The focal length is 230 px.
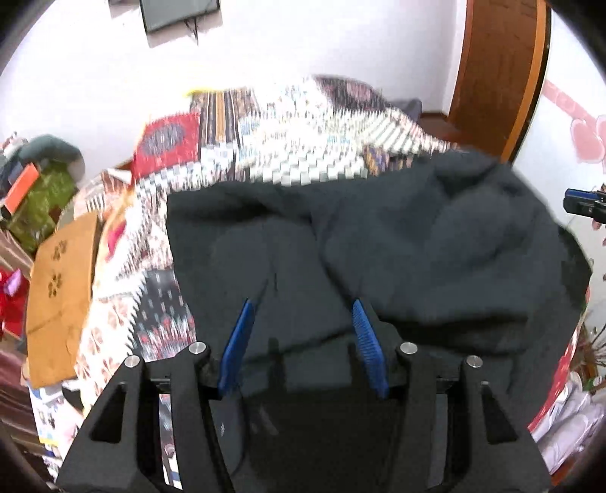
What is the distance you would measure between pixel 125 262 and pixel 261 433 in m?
0.318

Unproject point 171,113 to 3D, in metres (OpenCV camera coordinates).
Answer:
(-0.341, -0.338, 0.460)

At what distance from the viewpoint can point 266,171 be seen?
13.67 inches

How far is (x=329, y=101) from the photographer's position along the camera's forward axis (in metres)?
0.555

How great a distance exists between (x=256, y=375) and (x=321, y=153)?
33.0 cm

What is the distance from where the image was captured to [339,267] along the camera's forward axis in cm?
20.5

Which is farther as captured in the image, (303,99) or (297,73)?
(297,73)

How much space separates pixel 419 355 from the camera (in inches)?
2.61

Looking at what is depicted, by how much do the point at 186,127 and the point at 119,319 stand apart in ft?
1.435

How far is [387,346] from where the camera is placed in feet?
0.251

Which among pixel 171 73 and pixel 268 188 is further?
pixel 171 73

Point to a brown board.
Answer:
[60,289]

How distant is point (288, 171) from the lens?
33.8cm

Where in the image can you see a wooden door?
[496, 67]

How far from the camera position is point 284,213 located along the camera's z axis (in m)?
0.271

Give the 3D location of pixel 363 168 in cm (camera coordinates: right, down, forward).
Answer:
(9.9, -12.5, 36.3)

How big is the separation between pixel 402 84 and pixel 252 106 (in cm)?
156.5

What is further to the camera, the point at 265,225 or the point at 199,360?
the point at 265,225

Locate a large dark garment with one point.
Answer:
(397, 243)

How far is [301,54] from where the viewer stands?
104.4 centimetres
